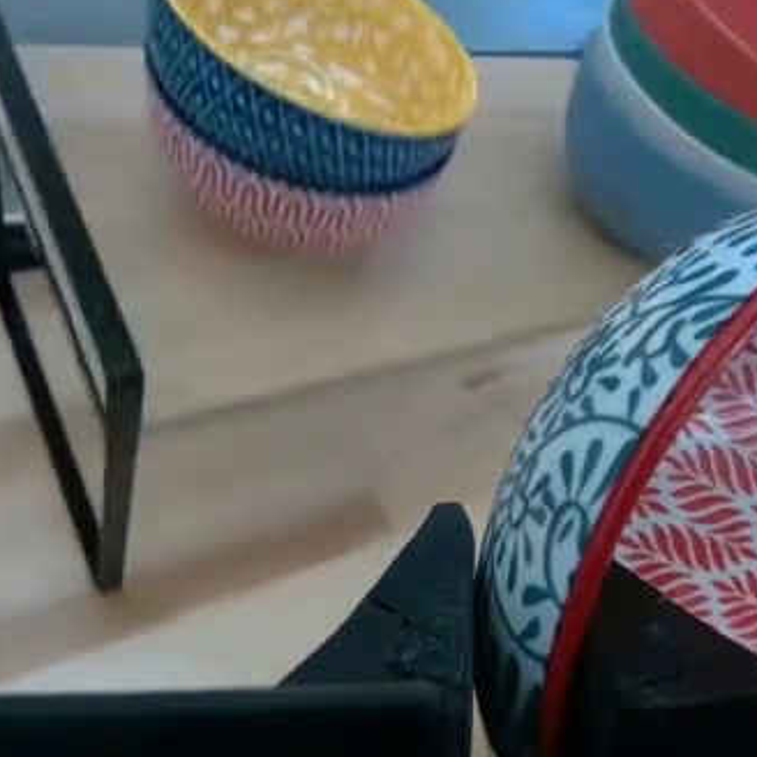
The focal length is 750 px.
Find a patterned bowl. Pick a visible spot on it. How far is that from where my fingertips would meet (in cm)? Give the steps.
Where the fingertips would meet: at (493, 541), depth: about 11.0 cm
Patterned bowl: at (317, 77), depth: about 31.3 cm
Forward = object depth - fingertip depth = 31.3 - 11.0 = 20.3 cm
Right of the fingertips: about -5.5 cm
Down from the fingertips: about -15.9 cm
Straight-line distance = sqrt(forward^2 + right^2 + down^2) = sqrt(20.3^2 + (-5.5)^2 + (-15.9)^2) = 26.4 cm
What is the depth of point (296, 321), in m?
0.298
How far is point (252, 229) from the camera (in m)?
0.291
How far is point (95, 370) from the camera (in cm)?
23.5
